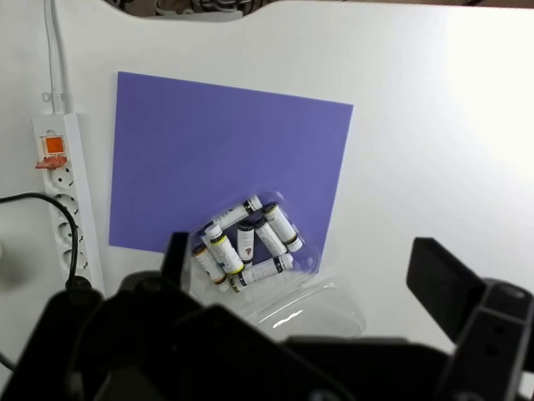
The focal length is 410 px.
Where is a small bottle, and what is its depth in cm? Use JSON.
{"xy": [274, 215], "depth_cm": 58.3}
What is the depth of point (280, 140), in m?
0.574
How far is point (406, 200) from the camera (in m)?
0.598
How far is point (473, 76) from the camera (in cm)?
54.6
